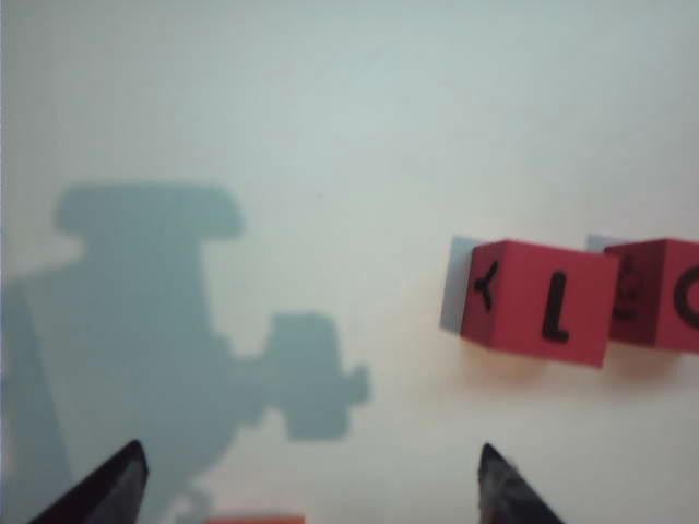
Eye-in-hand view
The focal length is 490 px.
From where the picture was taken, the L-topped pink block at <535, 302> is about 8 inches away.
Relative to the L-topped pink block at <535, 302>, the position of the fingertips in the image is lower.
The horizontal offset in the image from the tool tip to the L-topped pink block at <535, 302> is 3 inches right.
